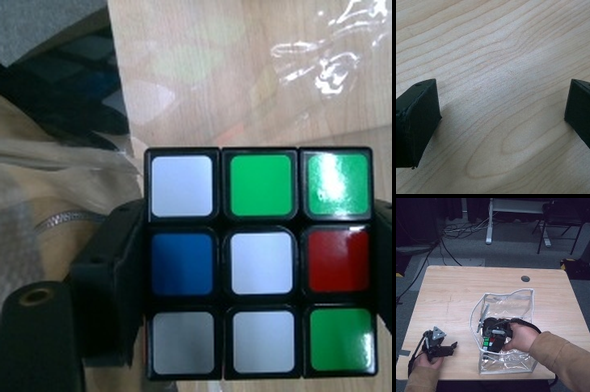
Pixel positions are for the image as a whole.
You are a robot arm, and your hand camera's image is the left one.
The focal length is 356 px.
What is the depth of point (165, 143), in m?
0.225
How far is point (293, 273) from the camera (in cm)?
8.8
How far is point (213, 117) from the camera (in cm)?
21.9
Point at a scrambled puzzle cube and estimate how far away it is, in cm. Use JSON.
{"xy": [260, 262], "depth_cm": 8.8}
